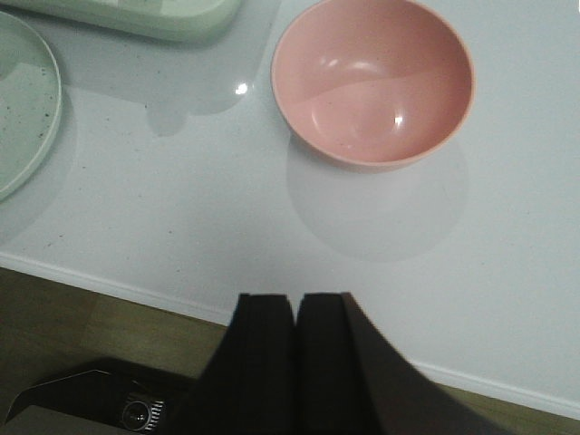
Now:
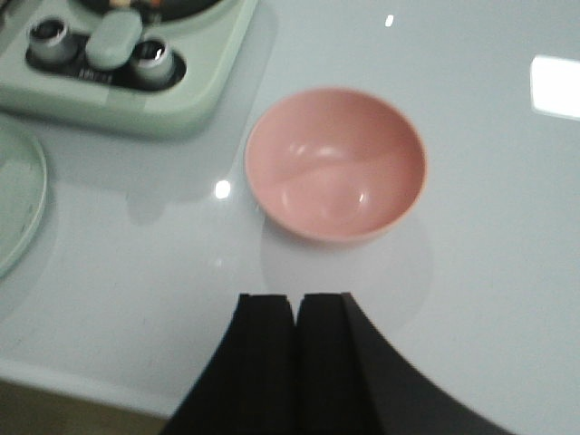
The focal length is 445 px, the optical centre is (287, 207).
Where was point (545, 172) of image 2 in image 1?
out of view
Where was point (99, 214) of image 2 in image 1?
[118, 123]
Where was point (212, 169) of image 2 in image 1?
[235, 77]
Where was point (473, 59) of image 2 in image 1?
out of view
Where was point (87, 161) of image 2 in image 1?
[102, 64]
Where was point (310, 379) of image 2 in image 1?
on the gripper
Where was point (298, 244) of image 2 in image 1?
[325, 164]
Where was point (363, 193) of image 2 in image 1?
[399, 113]
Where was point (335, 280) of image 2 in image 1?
[362, 203]
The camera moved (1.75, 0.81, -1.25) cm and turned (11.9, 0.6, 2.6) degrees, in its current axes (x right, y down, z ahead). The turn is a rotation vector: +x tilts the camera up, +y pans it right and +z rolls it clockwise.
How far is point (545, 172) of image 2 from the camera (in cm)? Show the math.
Match in image 1: out of view, so can't triangulate
Estimated depth ~ 39.8 cm
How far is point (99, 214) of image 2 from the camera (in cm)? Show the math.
Match in image 1: (118, 123)
Lens distortion: small
Without the rotation = (118, 123) rotated by (-11.9, -0.6, -2.6) degrees = (114, 224)
Disparity in x = 114 - 99 = 15 px
Pixels from centre = 114 - 287 = -173 px
Depth = (focal length * move right - pixels from centre * move ahead) / disparity = (445 * 1.75 - (-173) * (-1.25)) / 15 = (778.75 - 216.25) / 15 = 562.5 / 15 = 37.5 cm
